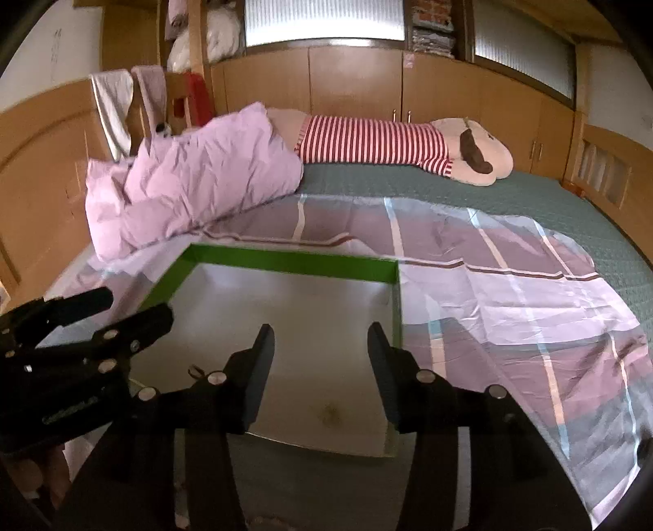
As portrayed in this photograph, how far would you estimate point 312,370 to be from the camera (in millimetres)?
247

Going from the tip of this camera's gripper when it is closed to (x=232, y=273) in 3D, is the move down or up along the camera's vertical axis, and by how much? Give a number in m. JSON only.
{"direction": "up", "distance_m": 0.026}

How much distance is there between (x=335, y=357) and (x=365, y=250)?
0.586 feet

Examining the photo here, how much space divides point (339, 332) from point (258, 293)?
124 millimetres

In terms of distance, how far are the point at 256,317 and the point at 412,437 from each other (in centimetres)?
22.9

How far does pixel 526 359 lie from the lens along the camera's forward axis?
0.735 ft

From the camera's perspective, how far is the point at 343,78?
2.693 feet

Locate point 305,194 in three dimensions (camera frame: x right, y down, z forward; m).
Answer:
(-0.043, -0.180, 0.612)

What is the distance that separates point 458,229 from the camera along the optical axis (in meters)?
0.457

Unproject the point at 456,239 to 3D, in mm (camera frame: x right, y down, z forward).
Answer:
(257, -52, 432)

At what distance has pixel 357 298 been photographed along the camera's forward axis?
0.308 m

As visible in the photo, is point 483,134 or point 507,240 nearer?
point 507,240

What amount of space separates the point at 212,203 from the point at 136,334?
1.445 feet

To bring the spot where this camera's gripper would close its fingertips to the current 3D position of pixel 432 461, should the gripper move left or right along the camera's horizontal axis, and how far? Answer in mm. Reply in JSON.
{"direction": "right", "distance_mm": 26}

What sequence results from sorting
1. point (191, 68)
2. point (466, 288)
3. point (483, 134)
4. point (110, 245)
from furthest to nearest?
point (191, 68)
point (483, 134)
point (110, 245)
point (466, 288)

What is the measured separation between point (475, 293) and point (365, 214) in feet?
0.915

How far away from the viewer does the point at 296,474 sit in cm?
16.3

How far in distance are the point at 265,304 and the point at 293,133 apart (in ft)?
2.201

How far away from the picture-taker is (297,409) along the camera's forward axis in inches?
8.35

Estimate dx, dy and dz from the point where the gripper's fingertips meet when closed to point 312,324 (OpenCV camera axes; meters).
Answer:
(-0.013, 0.034, 0.168)

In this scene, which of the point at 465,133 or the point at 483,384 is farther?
the point at 465,133

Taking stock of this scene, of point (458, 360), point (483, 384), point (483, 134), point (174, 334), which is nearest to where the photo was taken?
point (483, 384)

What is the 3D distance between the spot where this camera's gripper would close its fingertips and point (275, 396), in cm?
14.1

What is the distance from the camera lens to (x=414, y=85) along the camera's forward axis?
0.799 meters

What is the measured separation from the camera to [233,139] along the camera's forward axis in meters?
0.526

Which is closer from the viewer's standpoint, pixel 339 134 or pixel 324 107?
pixel 339 134

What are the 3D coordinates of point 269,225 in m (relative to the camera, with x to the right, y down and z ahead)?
(-0.105, -0.081, 0.490)
